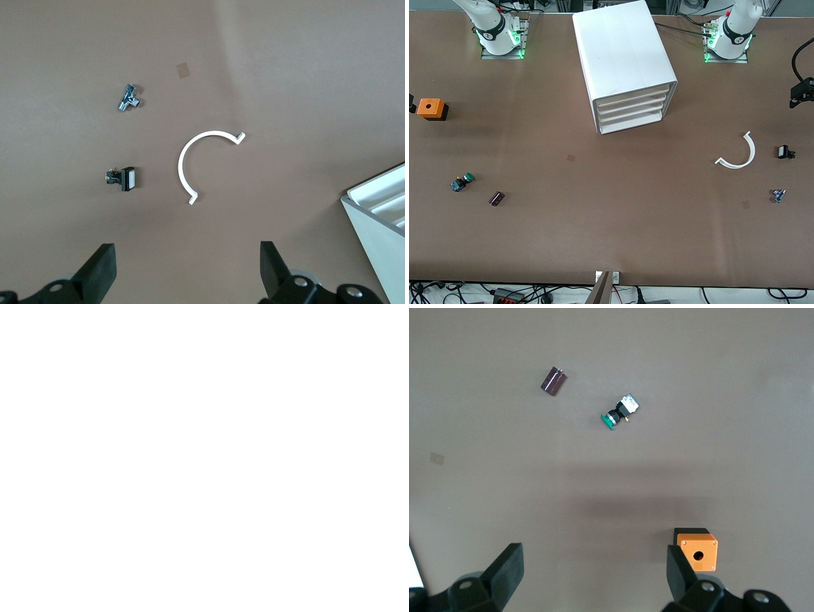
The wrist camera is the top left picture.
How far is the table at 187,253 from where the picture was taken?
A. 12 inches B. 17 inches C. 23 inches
C
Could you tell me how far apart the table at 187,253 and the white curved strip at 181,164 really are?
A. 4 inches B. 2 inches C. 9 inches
C
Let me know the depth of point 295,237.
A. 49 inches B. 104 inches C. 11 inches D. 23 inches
D
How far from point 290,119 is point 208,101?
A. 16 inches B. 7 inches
B
